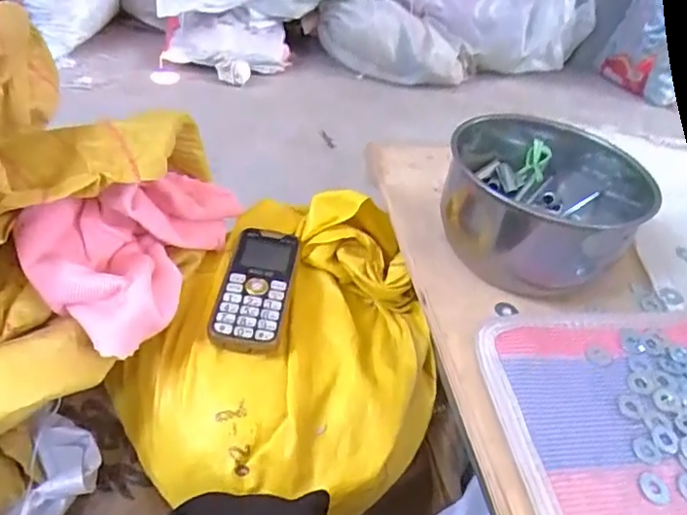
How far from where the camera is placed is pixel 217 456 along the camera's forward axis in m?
0.419

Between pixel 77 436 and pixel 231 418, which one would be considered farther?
pixel 77 436

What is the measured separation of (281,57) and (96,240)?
1.717 metres

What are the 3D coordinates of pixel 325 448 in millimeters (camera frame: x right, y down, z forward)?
(-14, 145, 429)

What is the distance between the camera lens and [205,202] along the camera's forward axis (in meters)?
0.514

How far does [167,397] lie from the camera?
1.441 ft

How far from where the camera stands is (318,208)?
56.2 cm

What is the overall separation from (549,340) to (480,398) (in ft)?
0.280

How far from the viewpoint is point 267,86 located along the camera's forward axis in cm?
187.1

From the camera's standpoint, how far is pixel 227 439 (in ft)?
1.381

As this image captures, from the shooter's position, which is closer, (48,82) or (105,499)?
(105,499)

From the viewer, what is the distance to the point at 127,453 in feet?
1.612

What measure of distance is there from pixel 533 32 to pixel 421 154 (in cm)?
214.2

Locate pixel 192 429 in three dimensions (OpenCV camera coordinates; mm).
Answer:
(-113, 129, 426)

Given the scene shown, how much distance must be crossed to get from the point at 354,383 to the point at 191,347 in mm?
136

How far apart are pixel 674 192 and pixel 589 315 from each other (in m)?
0.303

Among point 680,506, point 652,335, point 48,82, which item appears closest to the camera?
point 680,506

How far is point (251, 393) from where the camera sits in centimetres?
43.7

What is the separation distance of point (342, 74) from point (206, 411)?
6.182 feet

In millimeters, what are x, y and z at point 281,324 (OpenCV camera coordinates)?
(-51, 55, 463)

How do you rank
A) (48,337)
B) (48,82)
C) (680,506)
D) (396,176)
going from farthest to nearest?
(48,82), (396,176), (48,337), (680,506)

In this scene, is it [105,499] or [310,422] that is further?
[105,499]

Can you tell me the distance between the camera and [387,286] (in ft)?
1.706
